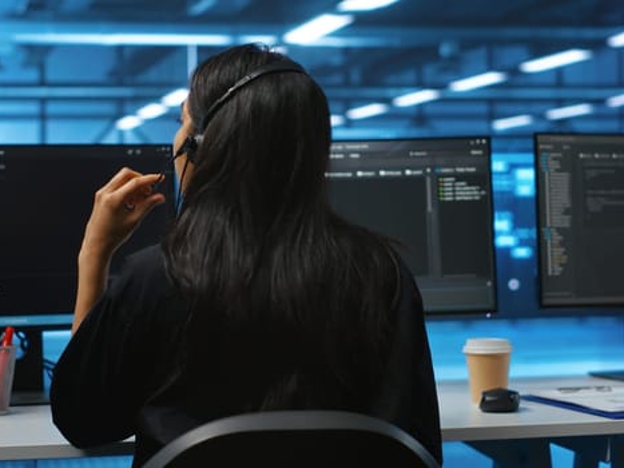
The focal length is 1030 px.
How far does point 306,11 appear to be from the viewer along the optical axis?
10.2 feet

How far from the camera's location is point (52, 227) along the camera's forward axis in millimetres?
2120

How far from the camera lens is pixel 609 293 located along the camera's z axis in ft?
7.68

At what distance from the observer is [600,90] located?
10.7 ft

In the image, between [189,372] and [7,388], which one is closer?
[189,372]

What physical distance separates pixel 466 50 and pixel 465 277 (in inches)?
45.4

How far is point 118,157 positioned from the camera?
85.2 inches

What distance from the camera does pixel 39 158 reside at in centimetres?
213

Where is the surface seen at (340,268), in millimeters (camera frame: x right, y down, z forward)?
(33, 40, 1218)

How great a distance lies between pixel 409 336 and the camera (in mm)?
1281

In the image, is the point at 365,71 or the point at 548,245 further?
the point at 365,71

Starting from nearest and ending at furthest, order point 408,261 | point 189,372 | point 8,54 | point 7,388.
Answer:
1. point 189,372
2. point 7,388
3. point 408,261
4. point 8,54

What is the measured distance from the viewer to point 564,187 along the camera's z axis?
2321mm

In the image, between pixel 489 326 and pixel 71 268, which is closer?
pixel 71 268

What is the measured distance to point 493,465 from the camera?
7.35ft

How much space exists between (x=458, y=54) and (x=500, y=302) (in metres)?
0.80

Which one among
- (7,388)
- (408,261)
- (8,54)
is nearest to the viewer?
(7,388)

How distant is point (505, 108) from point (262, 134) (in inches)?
80.8

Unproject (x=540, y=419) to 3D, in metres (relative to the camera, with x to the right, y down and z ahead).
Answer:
(0.39, 0.32, 1.78)

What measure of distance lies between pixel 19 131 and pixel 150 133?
36 cm

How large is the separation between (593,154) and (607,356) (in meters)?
0.97

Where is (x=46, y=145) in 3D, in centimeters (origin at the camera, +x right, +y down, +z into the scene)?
(-55, -18, 213)

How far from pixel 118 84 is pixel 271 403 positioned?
195 centimetres
